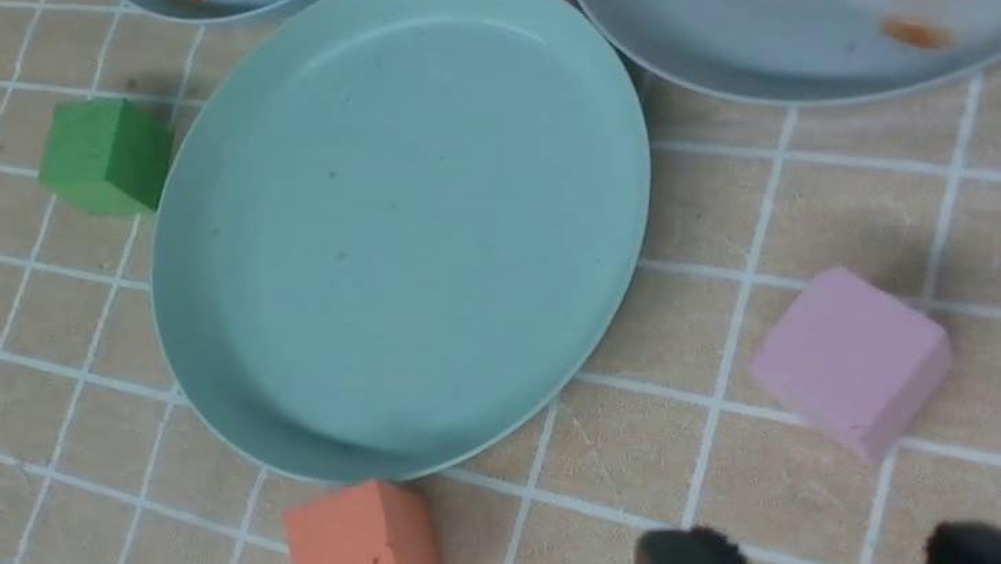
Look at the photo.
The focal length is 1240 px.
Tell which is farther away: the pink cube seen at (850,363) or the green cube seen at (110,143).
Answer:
the green cube
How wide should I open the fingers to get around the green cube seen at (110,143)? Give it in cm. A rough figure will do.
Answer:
5 cm
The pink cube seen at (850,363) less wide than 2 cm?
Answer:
no
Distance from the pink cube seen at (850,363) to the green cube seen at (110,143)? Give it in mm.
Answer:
276 mm
